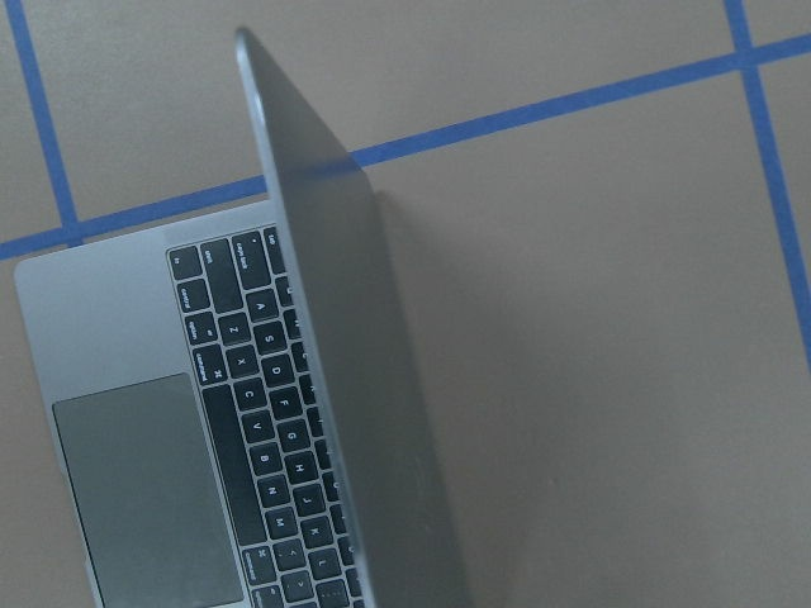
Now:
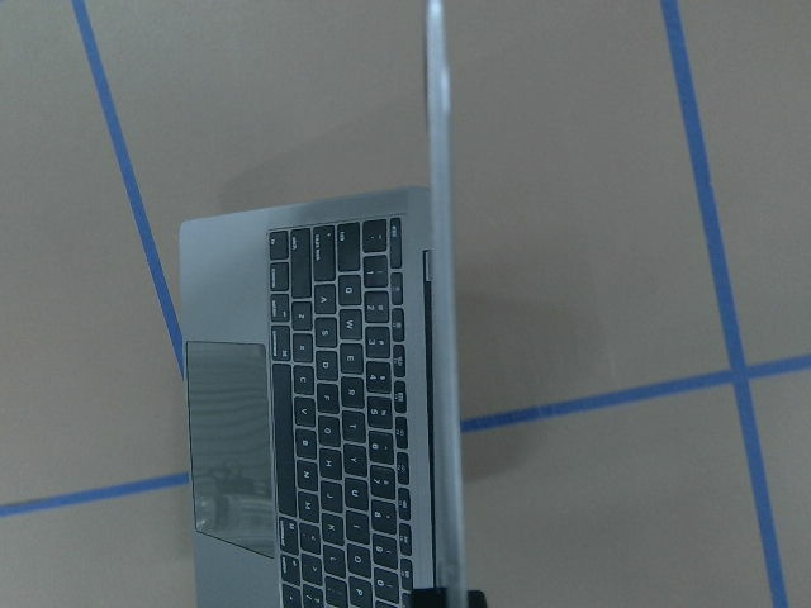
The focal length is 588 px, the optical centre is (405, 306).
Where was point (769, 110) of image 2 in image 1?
out of view
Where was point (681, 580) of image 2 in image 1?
out of view
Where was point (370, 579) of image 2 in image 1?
out of view
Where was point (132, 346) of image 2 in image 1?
out of view
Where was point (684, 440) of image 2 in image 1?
out of view
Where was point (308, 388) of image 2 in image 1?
moved
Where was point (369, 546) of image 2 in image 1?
out of view
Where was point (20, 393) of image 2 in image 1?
out of view
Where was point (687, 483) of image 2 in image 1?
out of view
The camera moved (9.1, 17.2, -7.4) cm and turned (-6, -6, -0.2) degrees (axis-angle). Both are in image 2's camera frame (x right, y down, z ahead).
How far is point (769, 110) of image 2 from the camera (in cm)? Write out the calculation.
Match in image 1: out of view, so can't triangulate
Depth by eye ≈ 37.7 cm
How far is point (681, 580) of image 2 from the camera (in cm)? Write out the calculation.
Match in image 1: out of view, so can't triangulate
Depth by eye ≈ 43.0 cm
